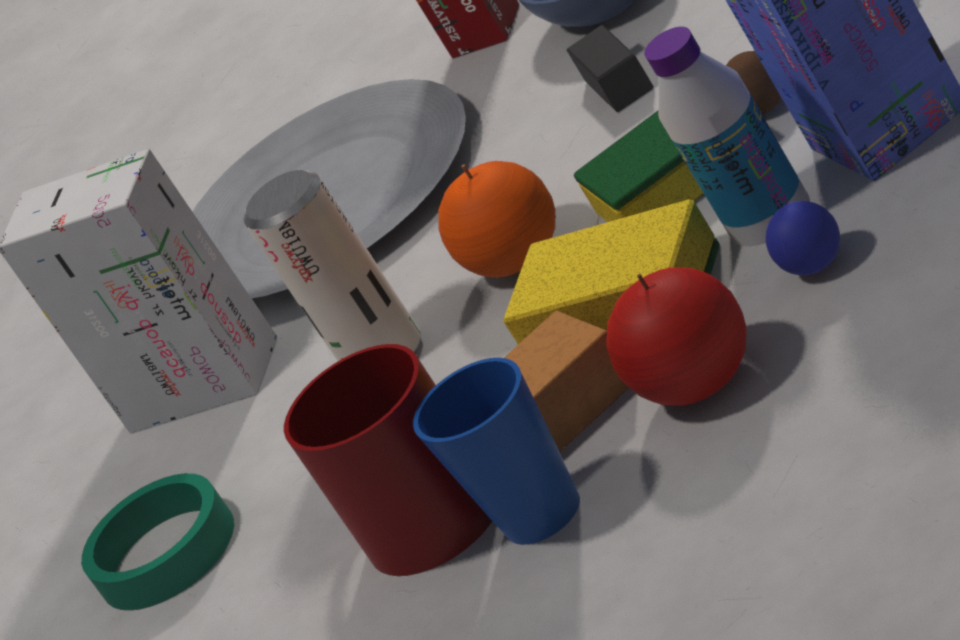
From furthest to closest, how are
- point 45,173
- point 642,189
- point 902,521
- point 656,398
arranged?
point 45,173 > point 642,189 > point 656,398 > point 902,521

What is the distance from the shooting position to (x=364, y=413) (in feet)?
7.712

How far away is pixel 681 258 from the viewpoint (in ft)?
7.785

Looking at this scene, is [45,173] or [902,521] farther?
[45,173]

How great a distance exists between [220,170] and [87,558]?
0.445 metres

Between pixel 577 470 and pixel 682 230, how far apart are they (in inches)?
6.59

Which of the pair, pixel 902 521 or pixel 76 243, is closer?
pixel 902 521

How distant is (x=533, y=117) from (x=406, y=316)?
224 mm

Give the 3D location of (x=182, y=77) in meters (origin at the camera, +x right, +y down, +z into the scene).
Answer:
(-0.216, -0.176, 2.973)

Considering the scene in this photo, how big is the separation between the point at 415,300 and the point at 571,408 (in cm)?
24.6

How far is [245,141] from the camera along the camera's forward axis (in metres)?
2.842

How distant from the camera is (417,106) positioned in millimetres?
2728

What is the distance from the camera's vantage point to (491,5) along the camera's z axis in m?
2.754

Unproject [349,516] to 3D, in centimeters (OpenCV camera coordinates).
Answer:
(-7.4, 11.1, 230.3)

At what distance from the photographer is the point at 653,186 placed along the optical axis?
2.462 meters

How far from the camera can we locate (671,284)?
2.276 meters

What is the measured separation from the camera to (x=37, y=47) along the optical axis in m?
3.143
